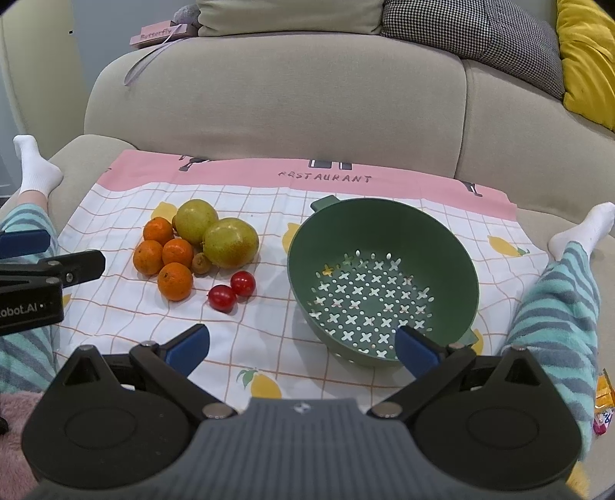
the pear at (229, 242) est. width ... 0.07 metres
distance from the green colander at (372, 266) to the pear at (229, 242) ... 0.18 metres
distance camera to the green colander ... 0.36 metres
